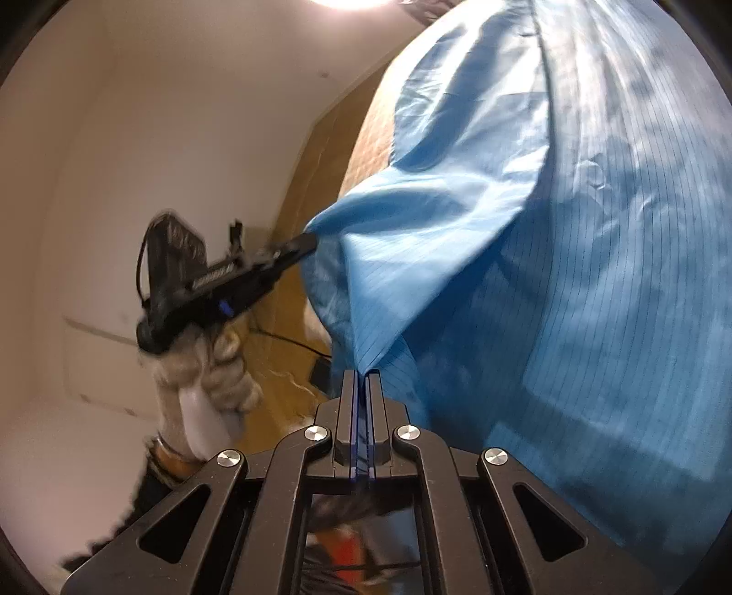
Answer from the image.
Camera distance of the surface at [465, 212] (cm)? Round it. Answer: Depth: 17 centimeters.
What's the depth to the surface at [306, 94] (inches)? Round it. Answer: 73 inches from the camera.
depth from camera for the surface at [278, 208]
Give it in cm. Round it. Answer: Maybe 236 centimeters.
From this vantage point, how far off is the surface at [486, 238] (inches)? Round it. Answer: The depth is 6 inches.
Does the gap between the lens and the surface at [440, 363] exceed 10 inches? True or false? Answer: False
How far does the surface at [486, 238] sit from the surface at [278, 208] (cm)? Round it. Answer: Looks like 249 centimeters.
